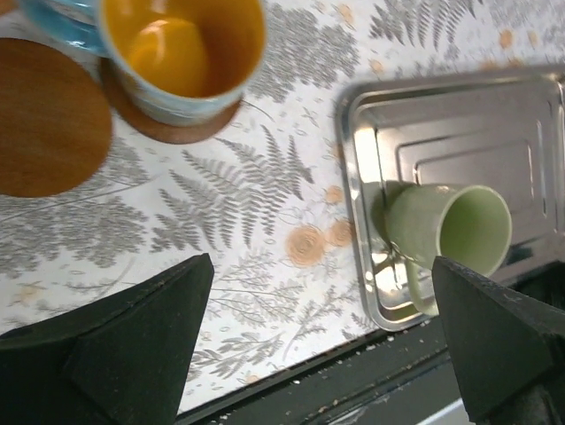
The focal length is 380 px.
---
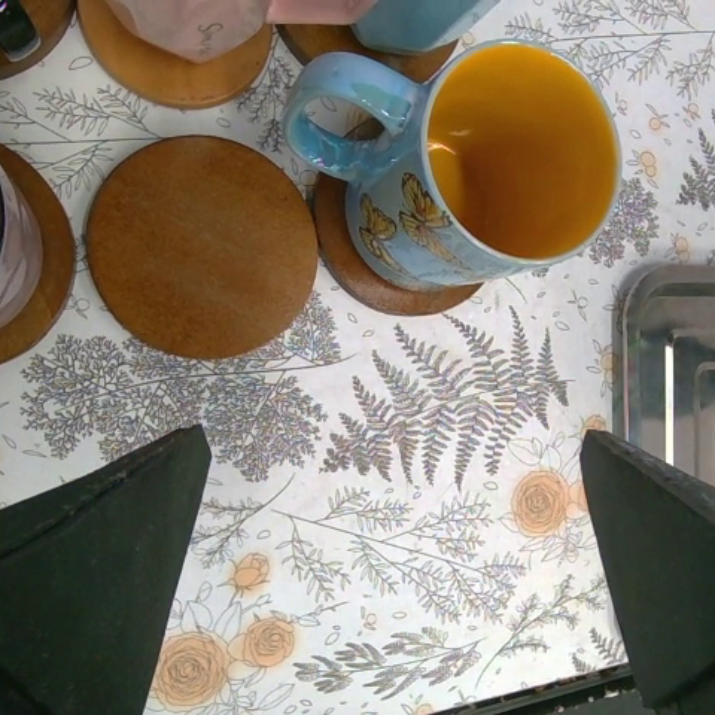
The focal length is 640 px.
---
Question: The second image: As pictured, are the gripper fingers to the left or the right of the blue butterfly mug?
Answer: Left

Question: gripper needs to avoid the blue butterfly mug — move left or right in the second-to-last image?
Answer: Right

